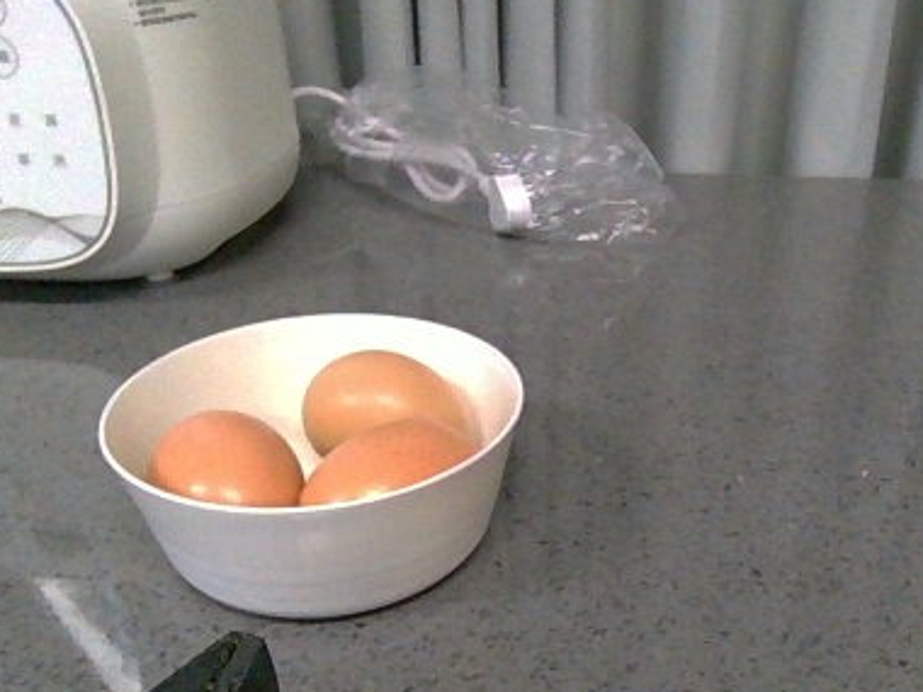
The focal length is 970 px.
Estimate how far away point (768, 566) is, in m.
0.29
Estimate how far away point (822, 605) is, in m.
0.28
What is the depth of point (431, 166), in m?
0.59
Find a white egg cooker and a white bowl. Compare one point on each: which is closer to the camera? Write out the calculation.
White egg cooker: at (42, 83), depth ≈ 39.0 cm
White bowl: at (343, 557), depth ≈ 24.3 cm
Compare the depths: 24.3 < 39.0
Answer: white bowl
